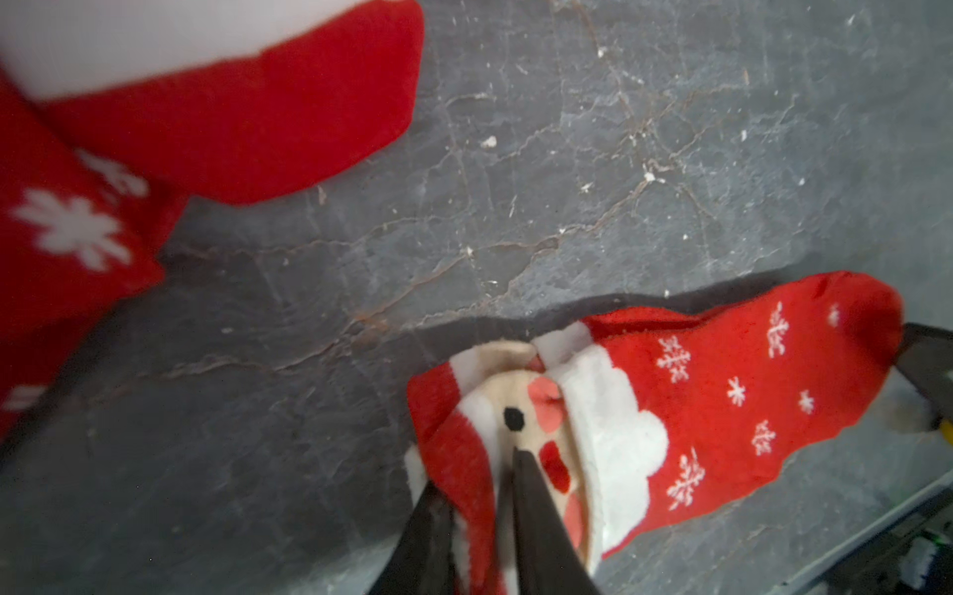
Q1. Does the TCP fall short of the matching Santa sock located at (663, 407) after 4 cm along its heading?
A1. No

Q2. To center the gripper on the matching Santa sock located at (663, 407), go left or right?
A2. right

